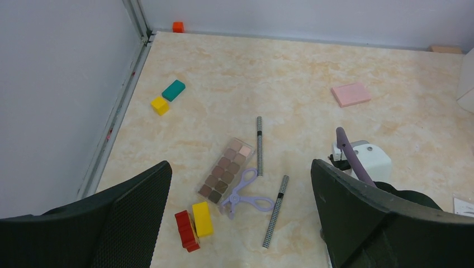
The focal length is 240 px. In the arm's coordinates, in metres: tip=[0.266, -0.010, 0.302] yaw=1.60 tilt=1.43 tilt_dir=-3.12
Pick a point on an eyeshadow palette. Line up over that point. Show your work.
Eyeshadow palette: at (221, 180)
Spot straight below the gripper: (236, 239)
Gap right in the image ≈ -0.029 m
Gap up in the image ≈ 0.099 m
Image right, in the arm's axes = (cos(yaw), sin(yaw)) = (cos(1.60), sin(1.60)) = (-0.029, 1.000)
Image up, in the arm's axes = (-sin(yaw), cos(yaw)) = (-1.000, -0.029)
Move = gap right * image right + gap up * image up = -0.029 * (-0.029, 1.000) + 0.099 * (-1.000, -0.029) = (-0.098, -0.032) m
Target = tip + move = (0.266, -0.010) + (-0.098, -0.032) = (0.168, -0.042) m
Distance to move = sqrt((-0.098)^2 + (-0.032)^2) = 0.103 m
Lined up before moving (within 0.02 m)? 0.103 >= 0.02, so no
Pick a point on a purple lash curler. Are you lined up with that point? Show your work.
Purple lash curler: at (234, 198)
Spot straight below the gripper: (236, 239)
Gap right in the image ≈ -0.005 m
Gap up in the image ≈ 0.063 m
Image right, in the arm's axes = (cos(yaw), sin(yaw)) = (cos(1.60), sin(1.60)) = (-0.029, 1.000)
Image up, in the arm's axes = (-sin(yaw), cos(yaw)) = (-1.000, -0.029)
Move = gap right * image right + gap up * image up = -0.005 * (-0.029, 1.000) + 0.063 * (-1.000, -0.029) = (-0.063, -0.007) m
Target = tip + move = (0.266, -0.010) + (-0.063, -0.007) = (0.203, -0.017) m
Distance to move = sqrt((-0.063)^2 + (-0.007)^2) = 0.063 m
Lined up (within 0.02 m)? 0.063 >= 0.02, so no
